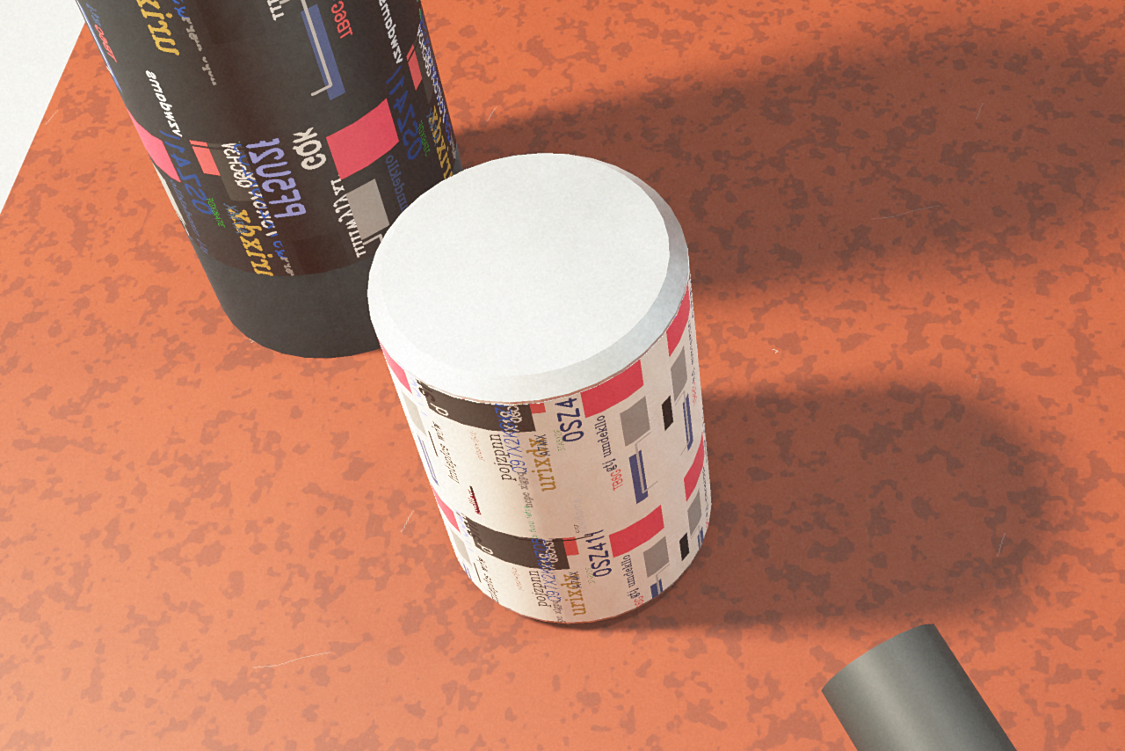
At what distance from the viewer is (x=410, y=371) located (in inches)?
13.54

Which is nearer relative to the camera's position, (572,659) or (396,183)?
(572,659)

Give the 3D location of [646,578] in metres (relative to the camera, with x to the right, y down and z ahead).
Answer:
(0.022, 0.053, 0.407)

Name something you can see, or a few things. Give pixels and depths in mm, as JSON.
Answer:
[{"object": "can", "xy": [550, 380], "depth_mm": 334}]

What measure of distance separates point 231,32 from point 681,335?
13.4 cm

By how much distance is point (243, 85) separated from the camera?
39.6cm

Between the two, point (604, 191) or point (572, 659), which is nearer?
point (604, 191)

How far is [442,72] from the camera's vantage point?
0.559 metres

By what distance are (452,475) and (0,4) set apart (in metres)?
1.689

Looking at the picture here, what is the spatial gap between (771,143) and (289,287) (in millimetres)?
168

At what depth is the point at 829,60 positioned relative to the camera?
538 millimetres

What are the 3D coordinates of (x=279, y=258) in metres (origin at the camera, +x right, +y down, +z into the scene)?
(-0.081, -0.034, 0.449)

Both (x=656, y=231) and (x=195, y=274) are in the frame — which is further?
(x=195, y=274)

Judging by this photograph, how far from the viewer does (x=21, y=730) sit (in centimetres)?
42.3

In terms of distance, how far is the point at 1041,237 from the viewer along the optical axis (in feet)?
1.573

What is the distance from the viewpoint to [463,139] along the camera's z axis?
1.762ft

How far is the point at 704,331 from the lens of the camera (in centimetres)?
47.5

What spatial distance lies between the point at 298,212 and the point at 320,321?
4.8 cm
